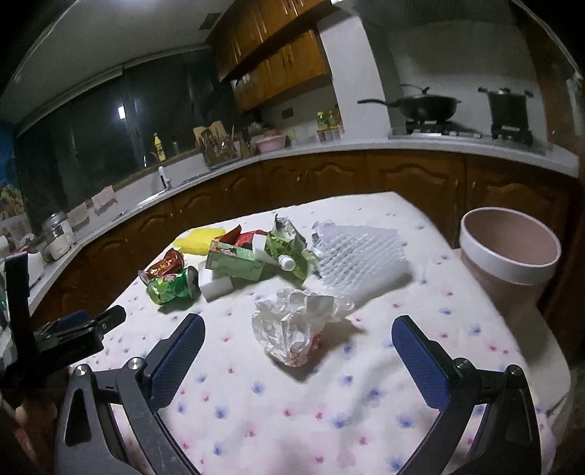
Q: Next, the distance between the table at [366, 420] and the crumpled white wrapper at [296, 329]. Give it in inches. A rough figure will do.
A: Around 4 in, point to point.
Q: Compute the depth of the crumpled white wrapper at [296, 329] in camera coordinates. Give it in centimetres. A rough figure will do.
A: Close to 19 cm.
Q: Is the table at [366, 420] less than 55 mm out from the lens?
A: No
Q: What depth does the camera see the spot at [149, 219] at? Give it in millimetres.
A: The depth is 1199 mm.
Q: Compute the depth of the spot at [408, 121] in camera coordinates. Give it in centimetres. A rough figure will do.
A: I'd estimate 86 cm.
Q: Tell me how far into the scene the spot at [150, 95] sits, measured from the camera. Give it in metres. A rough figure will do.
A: It's roughly 1.41 m from the lens.
